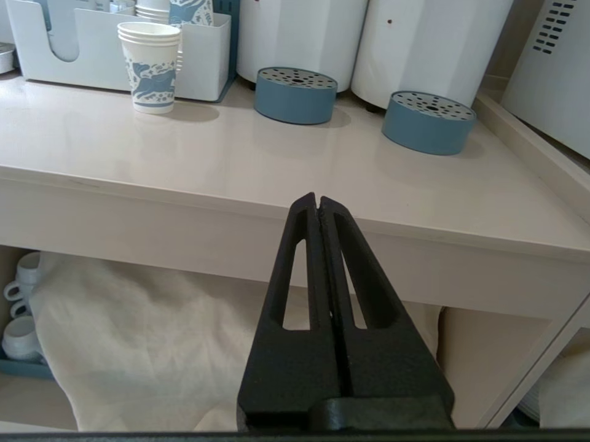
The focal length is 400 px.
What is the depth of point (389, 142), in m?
0.555
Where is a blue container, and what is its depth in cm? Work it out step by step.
Location: (428, 121)
Opposite edges: (387, 112), (468, 134)
Span in pixels = sqrt((468 - 387)^2 + (134 - 112)^2) = 84 px
True span ≈ 11.2 cm
Depth = focal length * true span / span in pixels = 400 * 11.2 / 84 = 53.3 cm
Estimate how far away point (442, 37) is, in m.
0.565
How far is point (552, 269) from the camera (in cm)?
40.2
